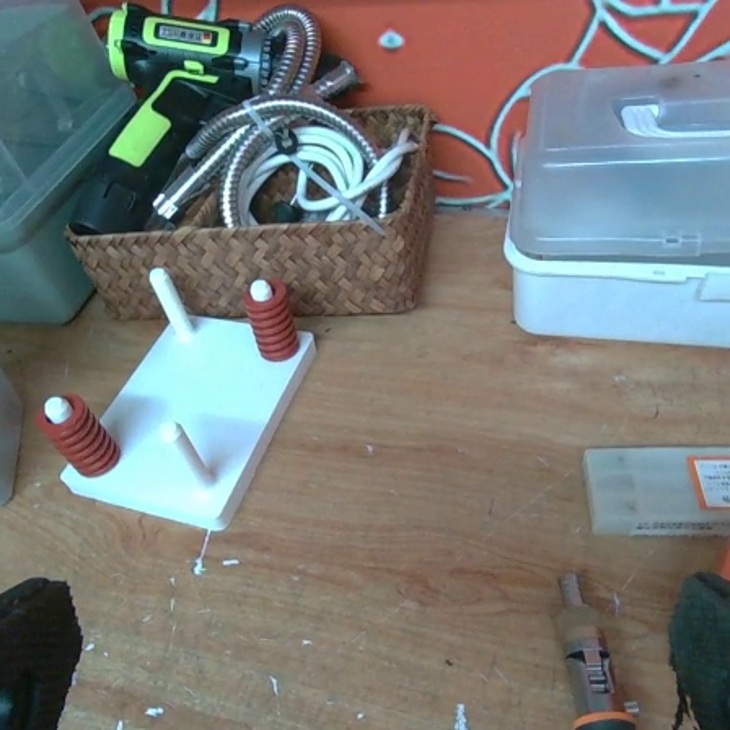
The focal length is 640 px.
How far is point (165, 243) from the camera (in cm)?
45.4
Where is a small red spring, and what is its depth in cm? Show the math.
Position in the image: (82, 439)
Edge pixels: (59, 452), (99, 421)
Apparent size = sqrt((99 - 59)^2 + (452 - 421)^2) = 51 px
Physical size ≈ 3.0 cm
Distance = focal length * physical size / apparent size = 640 * 3.0 / 51 = 37.6 cm
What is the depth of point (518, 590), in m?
0.338
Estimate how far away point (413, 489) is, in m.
0.387
